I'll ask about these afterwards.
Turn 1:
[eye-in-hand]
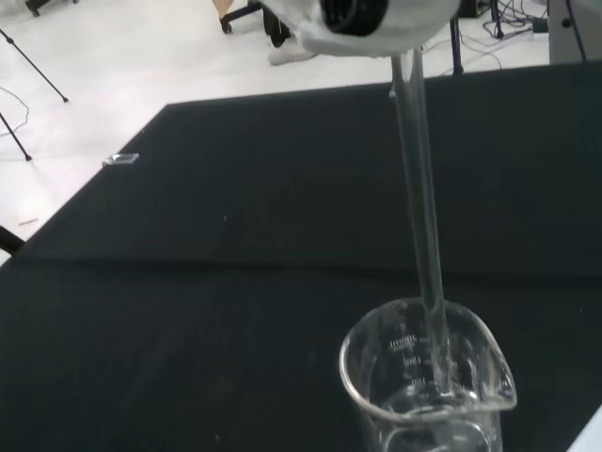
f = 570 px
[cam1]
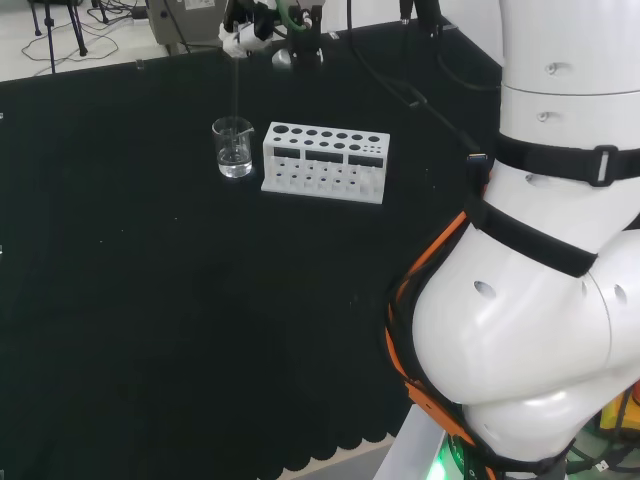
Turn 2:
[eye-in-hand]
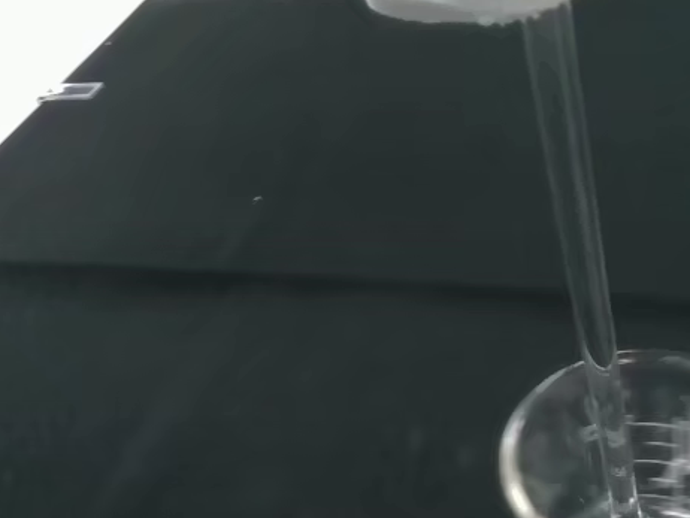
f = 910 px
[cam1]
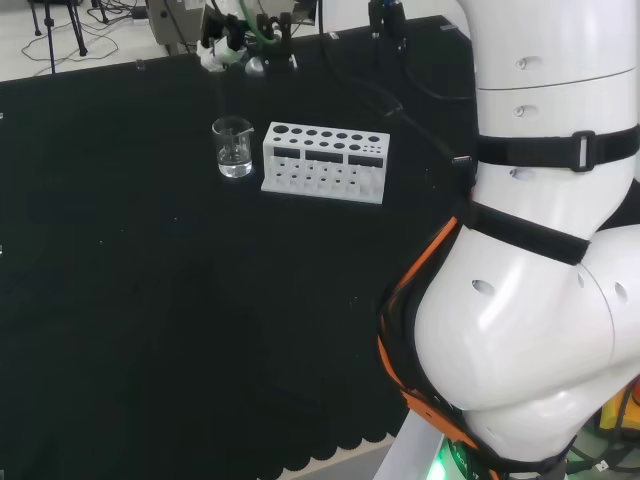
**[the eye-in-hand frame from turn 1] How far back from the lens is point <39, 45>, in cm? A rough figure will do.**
432 centimetres

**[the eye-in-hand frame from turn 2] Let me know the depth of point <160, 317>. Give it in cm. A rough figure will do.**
46 centimetres

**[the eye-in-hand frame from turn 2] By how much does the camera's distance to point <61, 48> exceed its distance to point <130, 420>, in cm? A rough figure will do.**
223 centimetres

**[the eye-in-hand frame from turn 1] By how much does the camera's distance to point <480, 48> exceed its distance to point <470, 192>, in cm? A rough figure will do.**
186 centimetres

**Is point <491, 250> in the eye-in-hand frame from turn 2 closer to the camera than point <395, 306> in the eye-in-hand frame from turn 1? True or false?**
False

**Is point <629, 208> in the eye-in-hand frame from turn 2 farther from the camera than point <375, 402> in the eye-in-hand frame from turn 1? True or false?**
True

